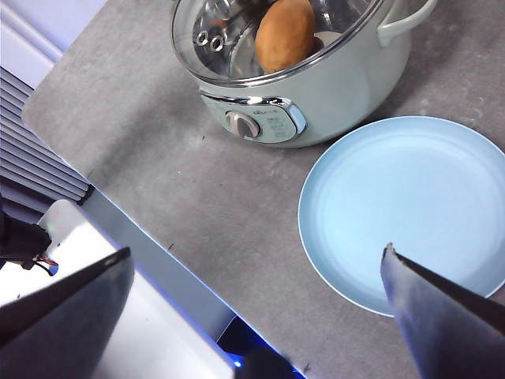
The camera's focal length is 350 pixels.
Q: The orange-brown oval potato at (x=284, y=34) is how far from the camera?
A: Approx. 15.1 inches.
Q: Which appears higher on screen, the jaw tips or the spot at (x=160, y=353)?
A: The jaw tips.
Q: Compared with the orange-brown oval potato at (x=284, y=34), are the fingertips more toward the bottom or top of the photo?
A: Bottom.
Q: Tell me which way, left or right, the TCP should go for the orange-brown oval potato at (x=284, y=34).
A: Right.
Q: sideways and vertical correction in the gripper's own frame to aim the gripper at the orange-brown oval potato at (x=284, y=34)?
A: 1.1 inches to the right; 3.5 inches up.
